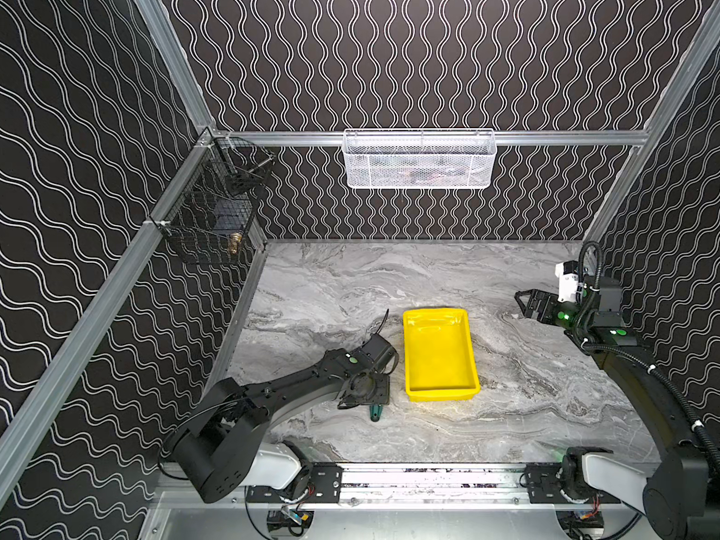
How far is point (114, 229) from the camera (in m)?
0.647
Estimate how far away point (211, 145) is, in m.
0.901
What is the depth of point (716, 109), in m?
0.760
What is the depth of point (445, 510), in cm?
73.2
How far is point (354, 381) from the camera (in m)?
0.621
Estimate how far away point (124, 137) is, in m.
0.667
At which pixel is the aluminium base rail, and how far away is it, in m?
(362, 485), 0.768 m
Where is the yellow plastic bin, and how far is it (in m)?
(439, 356), 0.935 m
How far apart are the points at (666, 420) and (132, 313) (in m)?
0.930
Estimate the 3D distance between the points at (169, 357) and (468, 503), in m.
0.751
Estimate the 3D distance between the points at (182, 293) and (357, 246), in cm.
54.9
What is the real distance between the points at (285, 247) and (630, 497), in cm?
111.9
